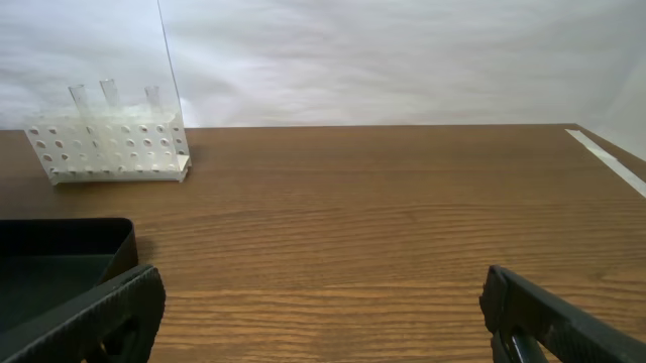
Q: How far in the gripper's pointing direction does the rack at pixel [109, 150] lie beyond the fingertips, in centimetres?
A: 29.5 cm in the pointing direction.
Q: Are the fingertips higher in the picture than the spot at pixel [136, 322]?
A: Yes.
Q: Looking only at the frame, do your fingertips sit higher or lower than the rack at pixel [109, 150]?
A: In the frame, the fingertips appear lower than the rack at pixel [109, 150].
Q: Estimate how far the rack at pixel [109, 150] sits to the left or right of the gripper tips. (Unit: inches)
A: My estimate is 11.8 in left.
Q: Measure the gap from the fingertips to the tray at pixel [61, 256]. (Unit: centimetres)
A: approx 35.2 cm
